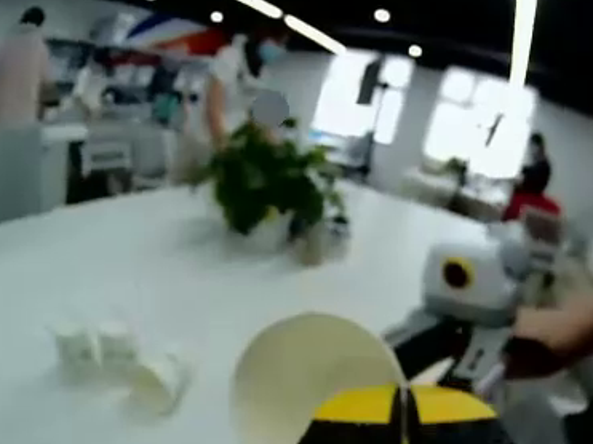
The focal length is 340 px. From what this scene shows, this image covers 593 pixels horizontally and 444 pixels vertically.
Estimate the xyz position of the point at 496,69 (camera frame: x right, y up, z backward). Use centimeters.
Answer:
(304.8, 258.7, -443.8)

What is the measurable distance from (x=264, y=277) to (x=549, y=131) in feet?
17.623

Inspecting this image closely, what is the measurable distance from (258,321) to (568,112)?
5684mm

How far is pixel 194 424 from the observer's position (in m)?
0.370

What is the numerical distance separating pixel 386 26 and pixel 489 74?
1.874m

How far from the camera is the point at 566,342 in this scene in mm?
218

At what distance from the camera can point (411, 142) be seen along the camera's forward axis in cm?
532.4

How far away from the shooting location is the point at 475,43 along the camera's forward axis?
3853 millimetres

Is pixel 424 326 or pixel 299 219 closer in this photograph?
pixel 424 326

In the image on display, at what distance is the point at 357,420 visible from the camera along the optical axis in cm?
8.4

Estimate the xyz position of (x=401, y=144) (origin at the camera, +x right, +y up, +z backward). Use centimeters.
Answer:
(172.1, 132.0, -541.4)

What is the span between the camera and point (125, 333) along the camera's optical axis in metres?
0.400

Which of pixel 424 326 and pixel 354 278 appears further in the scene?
pixel 354 278

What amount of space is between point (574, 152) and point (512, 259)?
18.328 feet

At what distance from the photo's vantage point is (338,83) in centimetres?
572.7

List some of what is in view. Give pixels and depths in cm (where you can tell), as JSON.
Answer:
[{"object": "white paper cup", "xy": [301, 385]}, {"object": "potted plant", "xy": [266, 176], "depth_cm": 78.5}]

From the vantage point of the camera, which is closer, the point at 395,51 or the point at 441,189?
the point at 441,189

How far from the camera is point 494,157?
461.6 centimetres
